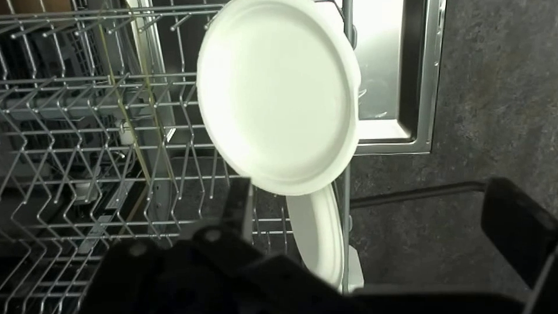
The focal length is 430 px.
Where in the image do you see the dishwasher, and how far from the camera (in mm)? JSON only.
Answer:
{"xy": [381, 73], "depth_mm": 864}

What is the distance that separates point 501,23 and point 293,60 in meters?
0.864

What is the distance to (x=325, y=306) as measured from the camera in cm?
8.4

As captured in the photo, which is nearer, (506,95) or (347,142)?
(347,142)

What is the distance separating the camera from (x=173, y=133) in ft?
1.790

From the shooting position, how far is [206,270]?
11.0cm

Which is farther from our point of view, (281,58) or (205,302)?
(281,58)

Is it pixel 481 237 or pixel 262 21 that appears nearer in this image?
pixel 262 21

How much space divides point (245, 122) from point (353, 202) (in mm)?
891

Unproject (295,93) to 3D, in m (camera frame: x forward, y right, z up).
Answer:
(0.370, 0.015, 0.055)

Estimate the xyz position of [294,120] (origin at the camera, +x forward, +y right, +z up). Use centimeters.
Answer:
(37.9, 1.4, 3.2)

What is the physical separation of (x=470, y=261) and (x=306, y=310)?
142.3cm

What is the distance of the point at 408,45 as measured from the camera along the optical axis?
824 mm

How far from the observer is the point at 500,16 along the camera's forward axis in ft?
3.291

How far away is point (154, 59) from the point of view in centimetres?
51.4

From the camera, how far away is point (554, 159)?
3.820 ft

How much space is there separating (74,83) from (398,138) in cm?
63.4

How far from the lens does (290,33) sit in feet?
1.152
